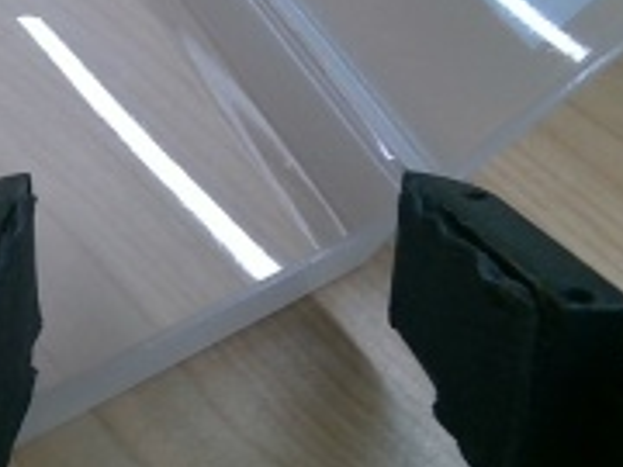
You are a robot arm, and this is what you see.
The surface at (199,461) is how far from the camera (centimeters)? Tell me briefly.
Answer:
Somewhere near 10.8 cm.
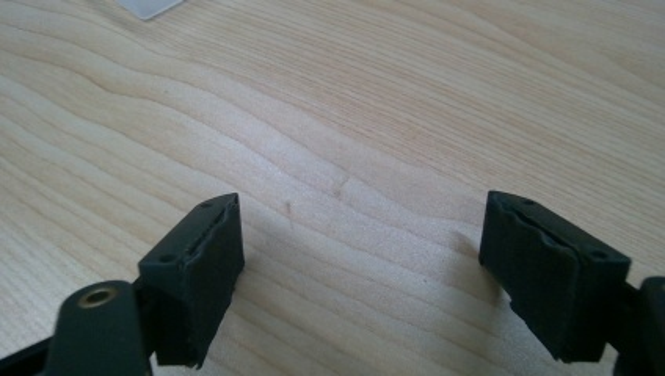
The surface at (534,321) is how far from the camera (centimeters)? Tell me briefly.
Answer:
Somewhere near 7.2 cm.
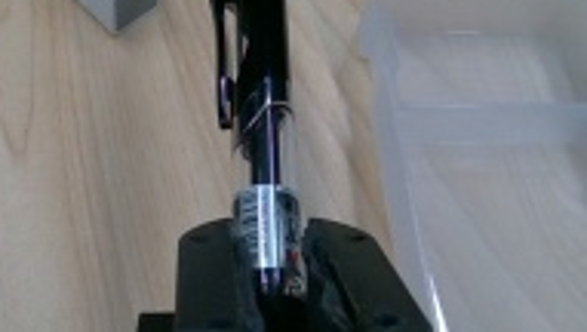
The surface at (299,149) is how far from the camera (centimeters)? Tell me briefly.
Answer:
Somewhere near 19.6 cm.
